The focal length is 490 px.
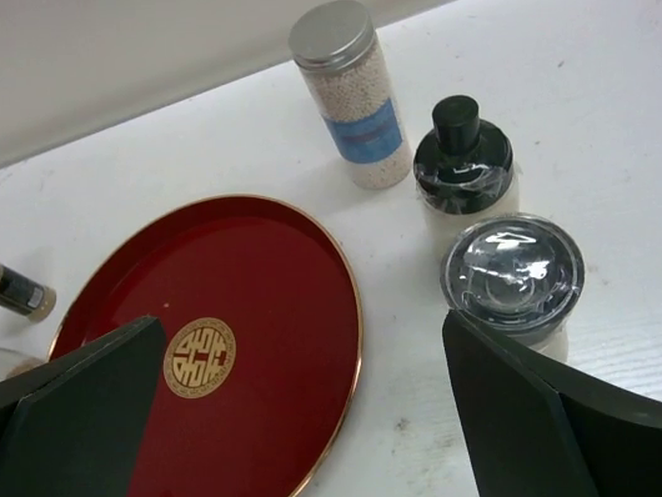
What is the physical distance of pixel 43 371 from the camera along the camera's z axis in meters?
0.096

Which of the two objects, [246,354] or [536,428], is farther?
[246,354]

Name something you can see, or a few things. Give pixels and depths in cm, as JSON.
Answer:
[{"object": "cylinder", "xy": [354, 95], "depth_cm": 35.0}, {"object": "grey-capped shaker", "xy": [512, 276], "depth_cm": 22.5}, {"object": "black-topped bottle", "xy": [462, 164], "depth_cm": 28.5}]

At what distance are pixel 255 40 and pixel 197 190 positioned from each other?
0.205m

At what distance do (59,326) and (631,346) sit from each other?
47.0cm

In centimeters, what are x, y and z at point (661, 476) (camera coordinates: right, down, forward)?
(3.7, 2.5, 5.4)

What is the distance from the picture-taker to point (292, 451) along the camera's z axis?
345mm

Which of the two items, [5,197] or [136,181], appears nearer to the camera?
[136,181]

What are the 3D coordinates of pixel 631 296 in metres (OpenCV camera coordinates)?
(0.200, 0.032, 0.328)

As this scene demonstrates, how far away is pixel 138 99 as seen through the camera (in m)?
0.649

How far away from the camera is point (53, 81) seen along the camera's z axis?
616 mm

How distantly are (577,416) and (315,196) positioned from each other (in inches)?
15.76

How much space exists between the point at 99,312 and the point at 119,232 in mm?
98

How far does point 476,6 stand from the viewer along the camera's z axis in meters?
0.519

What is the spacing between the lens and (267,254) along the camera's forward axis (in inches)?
17.45

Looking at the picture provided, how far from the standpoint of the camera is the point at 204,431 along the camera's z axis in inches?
14.84

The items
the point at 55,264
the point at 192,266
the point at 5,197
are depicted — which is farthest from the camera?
the point at 5,197

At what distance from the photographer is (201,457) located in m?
0.367
